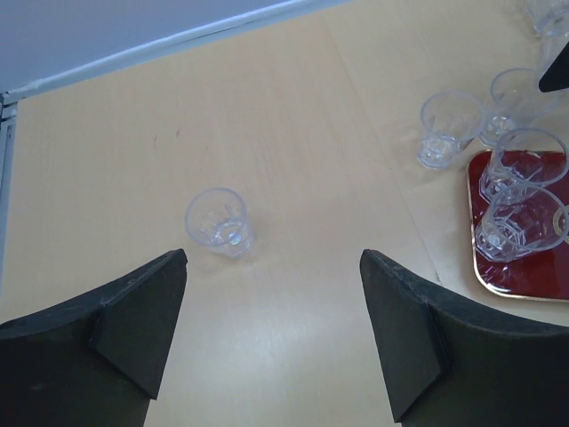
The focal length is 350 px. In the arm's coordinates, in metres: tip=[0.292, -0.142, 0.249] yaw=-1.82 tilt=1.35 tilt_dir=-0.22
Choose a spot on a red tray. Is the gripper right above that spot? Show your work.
Red tray: pixel (538, 276)
Spot straight below the gripper: (311, 333)
Error right in the picture ~ 0.230 m
Error up in the picture ~ 0.049 m
Picture right, in the arm's axes = (cos(yaw), sin(yaw)) = (cos(-1.82), sin(-1.82)) = (-0.247, -0.969)
Picture up, in the arm's axes = (-sin(yaw), cos(yaw)) = (0.969, -0.247)
Move = error right * picture right + error up * picture up = 0.230 * (-0.247, -0.969) + 0.049 * (0.969, -0.247) = (-0.009, -0.235) m
Target = tip + move = (0.292, -0.142) + (-0.009, -0.235) = (0.283, -0.377) m
Length of the move = sqrt((-0.009)**2 + (-0.235)**2) = 0.235 m
Lined up (within 0.02 m)? 0.235 >= 0.02, so no
